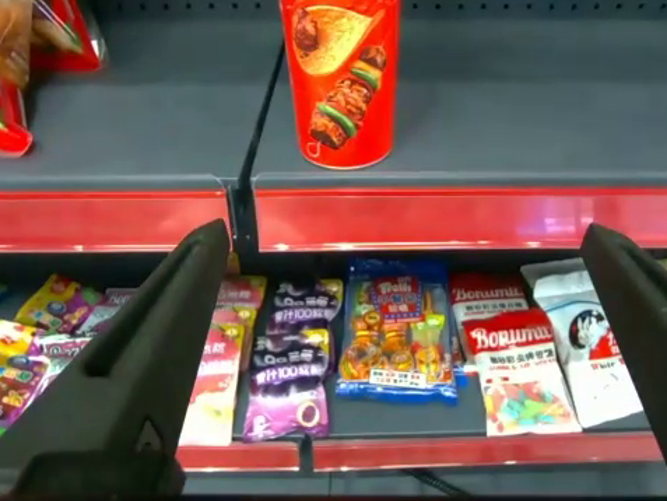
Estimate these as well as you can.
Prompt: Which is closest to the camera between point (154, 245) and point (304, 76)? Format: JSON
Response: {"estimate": "point (304, 76)"}

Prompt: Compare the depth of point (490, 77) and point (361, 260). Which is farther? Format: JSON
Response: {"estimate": "point (361, 260)"}

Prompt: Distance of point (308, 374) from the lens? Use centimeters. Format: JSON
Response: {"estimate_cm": 62.5}

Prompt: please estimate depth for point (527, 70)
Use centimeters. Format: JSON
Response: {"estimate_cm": 39.4}

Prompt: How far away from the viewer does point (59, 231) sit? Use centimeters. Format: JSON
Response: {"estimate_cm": 31.2}

